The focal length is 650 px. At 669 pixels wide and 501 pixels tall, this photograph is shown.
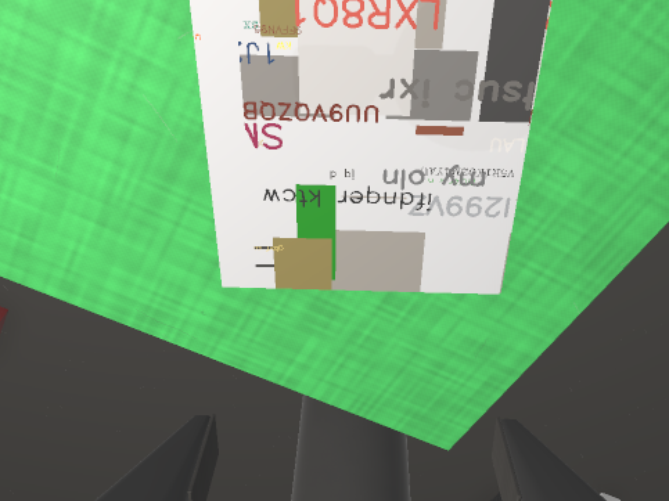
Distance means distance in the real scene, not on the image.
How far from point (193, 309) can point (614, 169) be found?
0.783 feet

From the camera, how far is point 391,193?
0.311 m

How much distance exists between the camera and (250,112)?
0.955ft

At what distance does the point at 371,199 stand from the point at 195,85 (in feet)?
0.321

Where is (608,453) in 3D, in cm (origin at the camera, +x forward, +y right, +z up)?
(166.6, 69.8, -51.6)

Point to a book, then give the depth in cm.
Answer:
(369, 76), 27.9 cm

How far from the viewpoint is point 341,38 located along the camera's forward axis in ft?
0.884

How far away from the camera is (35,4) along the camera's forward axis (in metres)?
0.283

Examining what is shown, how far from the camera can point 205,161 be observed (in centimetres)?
32.3

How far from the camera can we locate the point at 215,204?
1.048 feet

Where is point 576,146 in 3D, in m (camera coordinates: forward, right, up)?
(0.309, 0.117, 0.050)

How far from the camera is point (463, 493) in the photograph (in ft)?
5.846

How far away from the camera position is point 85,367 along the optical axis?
156.6cm
